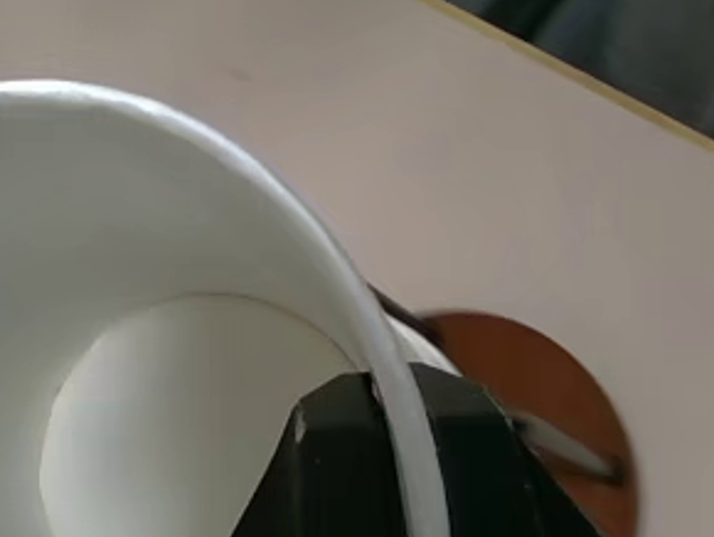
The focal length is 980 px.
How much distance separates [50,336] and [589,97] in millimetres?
206

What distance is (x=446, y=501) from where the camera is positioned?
0.066 meters

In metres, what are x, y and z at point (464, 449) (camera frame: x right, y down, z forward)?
(0.008, 0.013, 0.070)

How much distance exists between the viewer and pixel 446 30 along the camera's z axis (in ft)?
1.020

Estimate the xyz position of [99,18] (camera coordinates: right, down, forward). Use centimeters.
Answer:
(-9.6, -9.4, 35.7)

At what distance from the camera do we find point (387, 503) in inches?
2.64

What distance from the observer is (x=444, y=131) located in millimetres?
304

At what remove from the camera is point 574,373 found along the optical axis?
0.908 ft

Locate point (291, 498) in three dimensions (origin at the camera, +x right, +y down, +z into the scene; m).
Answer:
(-0.005, 0.016, 0.068)

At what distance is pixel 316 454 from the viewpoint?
0.233ft

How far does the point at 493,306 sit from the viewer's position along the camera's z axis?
0.944 ft

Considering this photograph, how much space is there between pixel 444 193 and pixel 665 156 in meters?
0.064

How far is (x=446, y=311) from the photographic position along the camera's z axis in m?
0.290

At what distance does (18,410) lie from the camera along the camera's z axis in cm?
13.1
